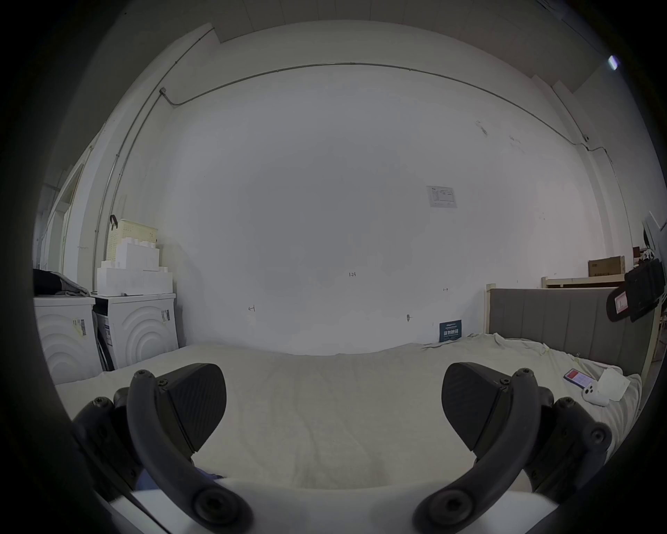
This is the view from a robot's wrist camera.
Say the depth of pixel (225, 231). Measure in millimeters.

1217 mm

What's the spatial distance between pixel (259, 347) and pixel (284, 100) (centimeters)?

199.1 cm

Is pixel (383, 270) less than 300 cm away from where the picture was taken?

yes

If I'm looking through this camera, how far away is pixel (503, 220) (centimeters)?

115.5 cm

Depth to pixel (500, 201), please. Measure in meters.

1.169 m

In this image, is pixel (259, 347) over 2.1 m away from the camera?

no

